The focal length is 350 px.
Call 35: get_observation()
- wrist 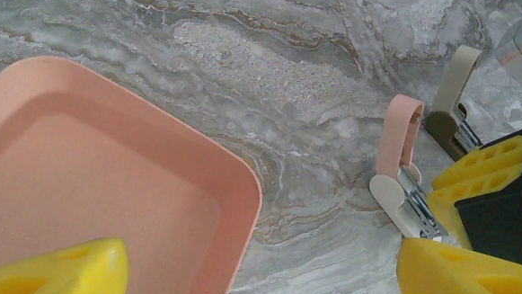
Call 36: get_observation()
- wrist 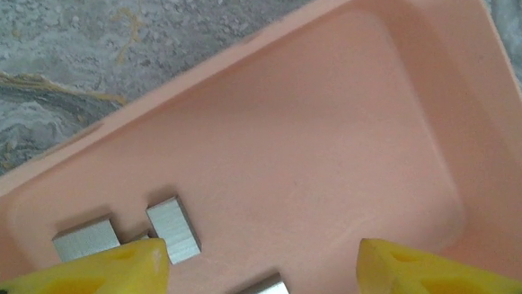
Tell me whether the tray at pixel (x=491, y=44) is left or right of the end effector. right
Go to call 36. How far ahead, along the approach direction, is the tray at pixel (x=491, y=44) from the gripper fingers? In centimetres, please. 3.5 cm
